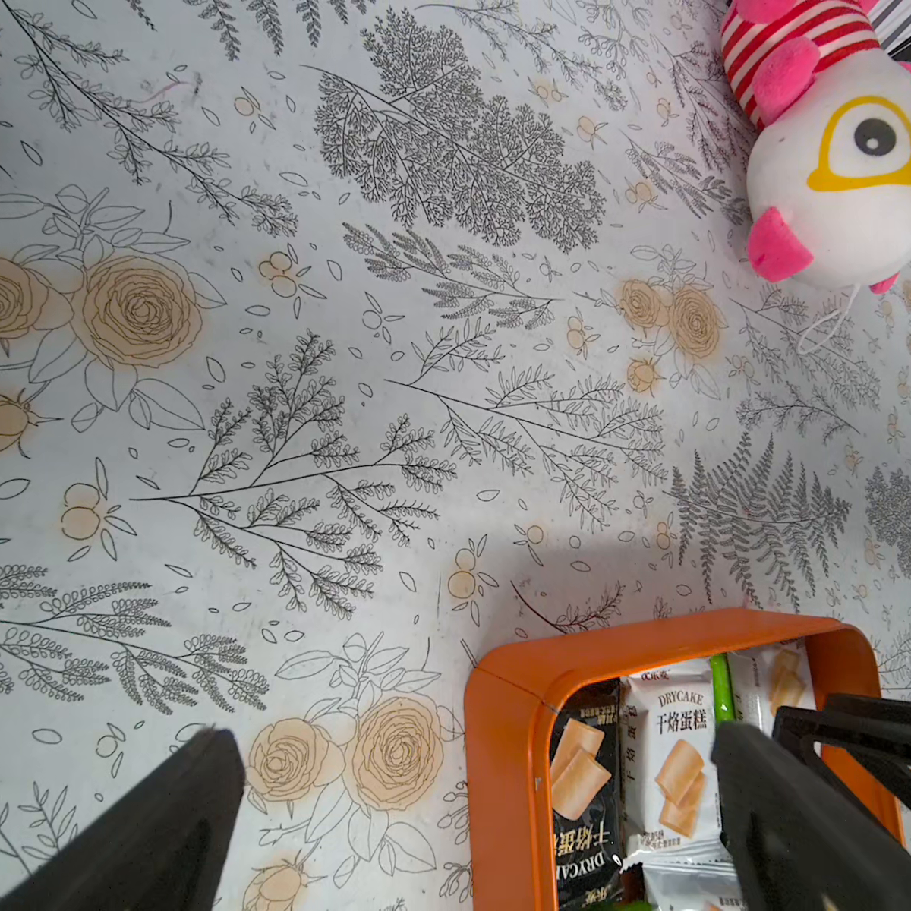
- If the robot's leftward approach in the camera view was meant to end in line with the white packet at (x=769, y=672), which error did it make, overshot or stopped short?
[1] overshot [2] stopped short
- 1
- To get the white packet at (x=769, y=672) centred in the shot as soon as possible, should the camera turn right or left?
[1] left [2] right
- 2
